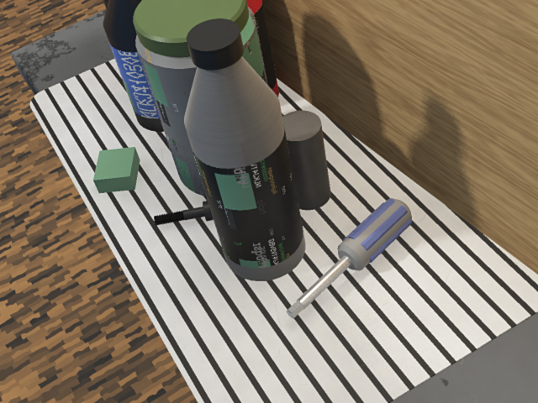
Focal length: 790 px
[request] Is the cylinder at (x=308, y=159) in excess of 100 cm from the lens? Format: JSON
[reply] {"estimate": false}
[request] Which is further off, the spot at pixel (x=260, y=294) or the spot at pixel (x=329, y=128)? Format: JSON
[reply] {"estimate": "spot at pixel (x=329, y=128)"}
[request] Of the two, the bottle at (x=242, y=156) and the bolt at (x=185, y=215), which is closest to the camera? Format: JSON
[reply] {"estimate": "bottle"}
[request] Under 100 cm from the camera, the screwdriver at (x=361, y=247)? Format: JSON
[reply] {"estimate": true}
